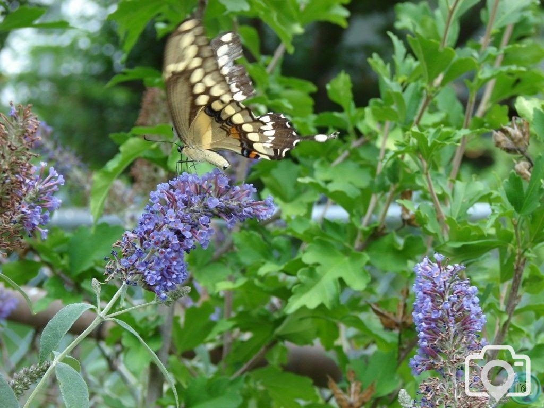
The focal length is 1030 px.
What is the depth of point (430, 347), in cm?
42.2
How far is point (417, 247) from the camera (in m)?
0.57
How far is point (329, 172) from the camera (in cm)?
60.5
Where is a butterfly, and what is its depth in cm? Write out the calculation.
Position in the image: (220, 99)
Edges: (169, 37), (265, 158)
Apparent size = sqrt((265 - 169)^2 + (158 - 37)^2) = 154 px
Physical size: about 8.2 cm
Distance = focal length * physical size / apparent size = 1030 * 8.2 / 154 = 54.8 cm
